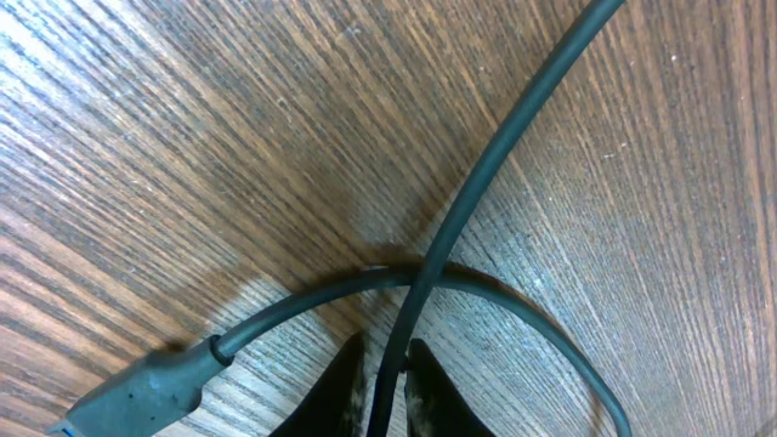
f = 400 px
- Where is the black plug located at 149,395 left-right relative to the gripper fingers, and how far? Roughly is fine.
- Left: 2 inches
